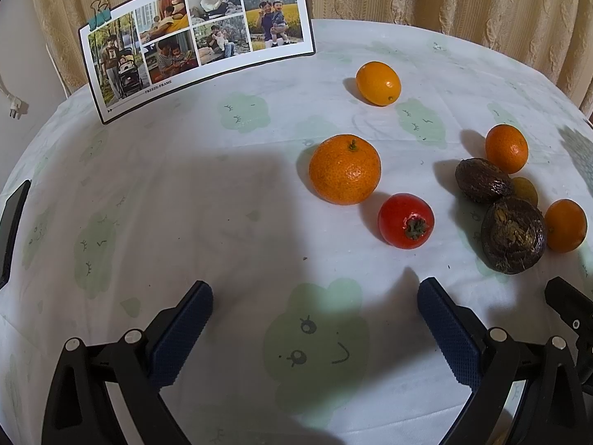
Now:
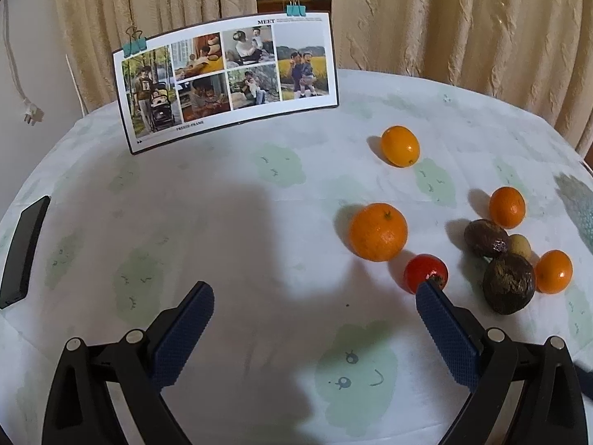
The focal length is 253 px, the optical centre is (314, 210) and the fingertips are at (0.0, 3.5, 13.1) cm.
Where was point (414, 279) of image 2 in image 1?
[389, 224]
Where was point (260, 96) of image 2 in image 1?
[229, 49]
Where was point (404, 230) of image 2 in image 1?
[376, 164]
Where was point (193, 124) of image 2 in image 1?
[161, 85]
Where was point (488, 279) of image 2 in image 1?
[487, 228]
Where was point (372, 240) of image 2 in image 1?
[332, 175]
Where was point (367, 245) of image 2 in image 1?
[327, 182]
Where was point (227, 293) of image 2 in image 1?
[179, 252]
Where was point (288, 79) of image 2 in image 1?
[257, 29]
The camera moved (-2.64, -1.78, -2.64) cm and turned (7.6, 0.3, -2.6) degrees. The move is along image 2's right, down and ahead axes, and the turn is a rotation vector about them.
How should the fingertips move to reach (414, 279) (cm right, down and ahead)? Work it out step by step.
In image 1: (389, 224)
Lens distortion: too large to triangulate
Depth ≈ 14.1 cm
Right of the camera ≈ 6.0 cm
Down from the camera ≈ 4.2 cm
From the fingertips = (right, down, depth) - fingertips = (6.0, 4.2, 14.1) - (0.0, 3.5, 13.1) = (6.0, 0.7, 1.0) cm
If I closed now, would that point be between the fingertips? no
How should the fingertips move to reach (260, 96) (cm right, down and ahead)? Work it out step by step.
In image 1: (229, 49)
Lens distortion: too large to triangulate
Depth ≈ 29.6 cm
Right of the camera ≈ -6.9 cm
Down from the camera ≈ -14.6 cm
From the fingertips = (right, down, depth) - fingertips = (-6.9, -14.6, 29.6) - (0.0, 3.5, 13.1) = (-6.9, -18.1, 16.5) cm
If I closed now, would that point be between the fingertips? no
